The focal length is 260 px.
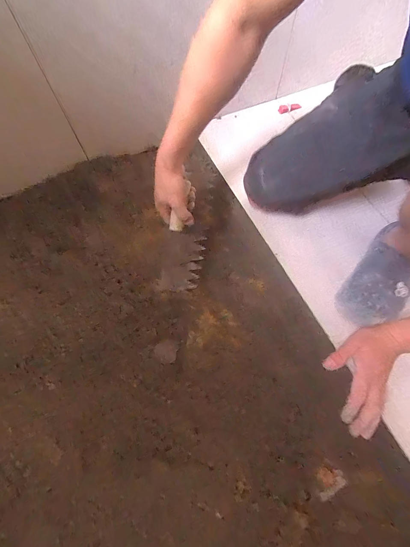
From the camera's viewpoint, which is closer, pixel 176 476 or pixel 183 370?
pixel 176 476

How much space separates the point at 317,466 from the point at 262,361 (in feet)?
0.677

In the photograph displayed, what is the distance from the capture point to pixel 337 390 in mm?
501

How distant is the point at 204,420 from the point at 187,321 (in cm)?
21.2

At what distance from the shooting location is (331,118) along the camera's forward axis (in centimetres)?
47.2

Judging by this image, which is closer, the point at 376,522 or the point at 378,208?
the point at 376,522

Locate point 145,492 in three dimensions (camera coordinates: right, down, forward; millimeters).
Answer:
(-88, 324, 381)

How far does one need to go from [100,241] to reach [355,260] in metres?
0.628

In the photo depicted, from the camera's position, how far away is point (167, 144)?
435 millimetres

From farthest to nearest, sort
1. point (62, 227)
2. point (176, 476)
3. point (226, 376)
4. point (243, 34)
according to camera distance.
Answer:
point (62, 227) → point (226, 376) → point (176, 476) → point (243, 34)

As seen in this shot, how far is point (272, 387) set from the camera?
53.0 cm

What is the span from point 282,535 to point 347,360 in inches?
11.86

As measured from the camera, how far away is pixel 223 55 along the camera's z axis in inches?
13.96

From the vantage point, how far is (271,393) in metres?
0.521

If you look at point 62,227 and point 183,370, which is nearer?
point 183,370

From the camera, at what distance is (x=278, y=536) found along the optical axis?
0.410 meters

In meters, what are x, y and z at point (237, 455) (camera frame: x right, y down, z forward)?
(0.056, 0.314, 0.443)

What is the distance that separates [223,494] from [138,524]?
12.6 centimetres

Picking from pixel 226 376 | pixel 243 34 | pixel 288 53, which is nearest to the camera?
pixel 243 34

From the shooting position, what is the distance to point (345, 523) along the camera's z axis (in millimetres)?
453

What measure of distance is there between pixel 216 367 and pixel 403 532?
409 mm

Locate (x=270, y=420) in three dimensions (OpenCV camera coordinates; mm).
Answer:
(125, 280, 491)

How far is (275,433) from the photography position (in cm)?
47.6
